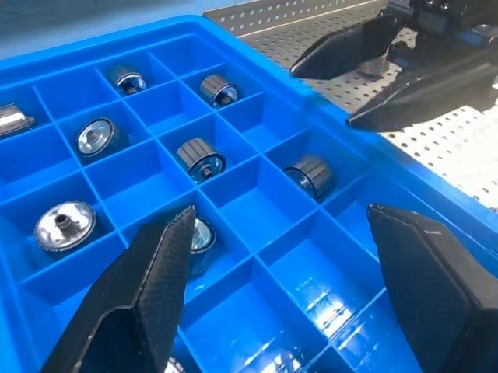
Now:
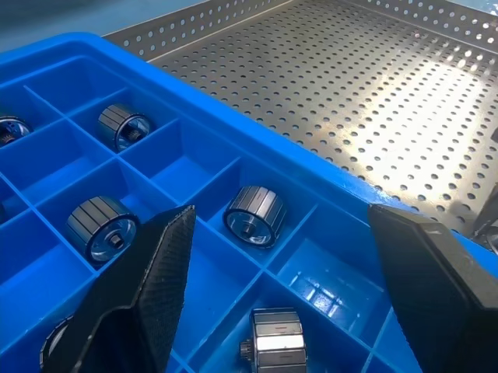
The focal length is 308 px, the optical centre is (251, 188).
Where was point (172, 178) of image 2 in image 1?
[250, 138]
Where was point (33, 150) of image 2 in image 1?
[152, 100]
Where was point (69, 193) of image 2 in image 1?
[179, 134]
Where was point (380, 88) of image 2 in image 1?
hidden
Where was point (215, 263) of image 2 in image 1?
[278, 203]
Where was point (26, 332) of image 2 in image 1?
[154, 213]
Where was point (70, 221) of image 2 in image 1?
[179, 151]
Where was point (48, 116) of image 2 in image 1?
[163, 77]
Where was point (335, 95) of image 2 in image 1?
hidden
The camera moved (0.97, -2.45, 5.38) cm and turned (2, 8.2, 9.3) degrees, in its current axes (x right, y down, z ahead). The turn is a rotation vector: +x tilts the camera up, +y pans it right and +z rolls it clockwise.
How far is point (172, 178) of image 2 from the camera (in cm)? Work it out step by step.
In image 1: (250, 138)
Lens distortion: small
With the camera's turn undone = (250, 138) rotated by (-2, -8.2, -9.3) degrees = (199, 153)
Parallax in x = 199 − 172 = 27 px
Pixels from centre = 199 − 251 = -52 px
Depth = (focal length × move right − pixels from centre × move ahead) ÷ parallax = (308 × 0.97 − (-52) × 5.38) ÷ 27 = (298.76 − (-279.76)) ÷ 27 = 578.52 ÷ 27 = 21.4 cm
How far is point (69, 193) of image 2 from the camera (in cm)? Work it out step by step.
In image 1: (179, 134)
Lens distortion: small
With the camera's turn undone = (179, 134) rotated by (-2, -8.2, -9.3) degrees = (124, 159)
Parallax in x = 124 − 69 = 55 px
Pixels from centre = 124 − 251 = -127 px
Depth = (focal length × move right − pixels from centre × move ahead) ÷ parallax = (308 × 0.97 − (-127) × 5.38) ÷ 55 = (298.76 − (-683.26)) ÷ 55 = 982.02 ÷ 55 = 17.9 cm
